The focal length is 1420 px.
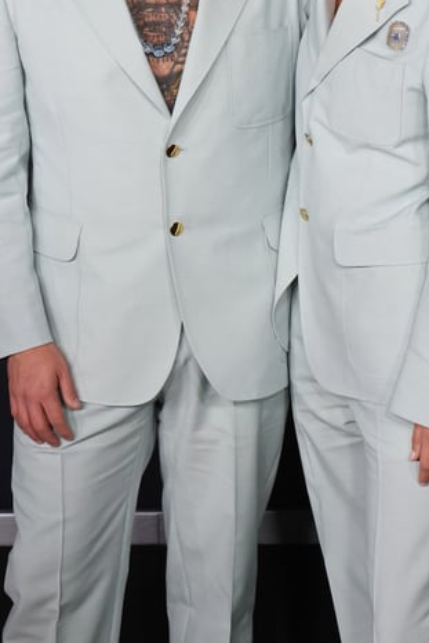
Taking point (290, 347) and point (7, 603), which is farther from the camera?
point (7, 603)

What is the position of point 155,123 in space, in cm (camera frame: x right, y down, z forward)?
(-9, -31, 222)

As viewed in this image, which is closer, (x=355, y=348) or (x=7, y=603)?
(x=355, y=348)

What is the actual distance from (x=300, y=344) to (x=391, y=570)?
1.32ft

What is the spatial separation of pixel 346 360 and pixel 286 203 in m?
0.31

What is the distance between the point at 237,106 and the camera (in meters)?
2.25

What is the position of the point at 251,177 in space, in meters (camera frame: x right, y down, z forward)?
(0.06, -0.23, 2.29)

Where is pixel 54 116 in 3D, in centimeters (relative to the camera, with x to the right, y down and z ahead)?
(-25, -32, 224)

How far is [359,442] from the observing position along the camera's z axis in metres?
2.22

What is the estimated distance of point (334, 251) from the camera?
2.12m

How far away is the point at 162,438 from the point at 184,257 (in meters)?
0.35

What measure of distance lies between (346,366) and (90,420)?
0.44 m

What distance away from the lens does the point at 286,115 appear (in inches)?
91.7

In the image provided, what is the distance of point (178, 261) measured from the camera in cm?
224

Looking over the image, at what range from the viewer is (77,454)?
2314mm

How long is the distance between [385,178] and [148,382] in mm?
523

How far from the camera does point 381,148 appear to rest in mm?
2054

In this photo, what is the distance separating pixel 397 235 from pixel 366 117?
0.57 ft

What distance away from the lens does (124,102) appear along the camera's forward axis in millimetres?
2211

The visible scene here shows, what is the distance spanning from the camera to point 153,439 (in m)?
2.45
